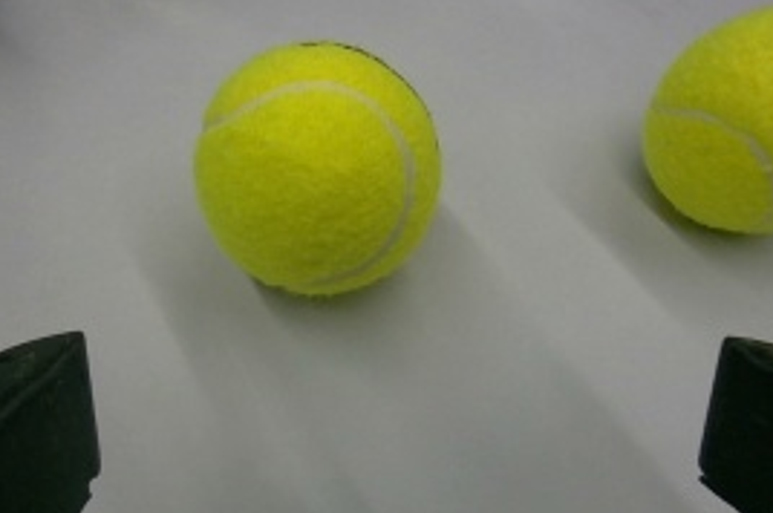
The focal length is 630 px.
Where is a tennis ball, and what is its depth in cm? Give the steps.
Location: (318, 151)
Opposite edges: (317, 44), (317, 292)
Apparent size = 292 - 44 = 248 px
True size ≈ 6.0 cm
Depth = focal length * true size / apparent size = 630 * 6.0 / 248 = 15.2 cm
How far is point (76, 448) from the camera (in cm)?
8.1
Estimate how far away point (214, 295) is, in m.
0.19
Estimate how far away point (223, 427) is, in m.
0.17
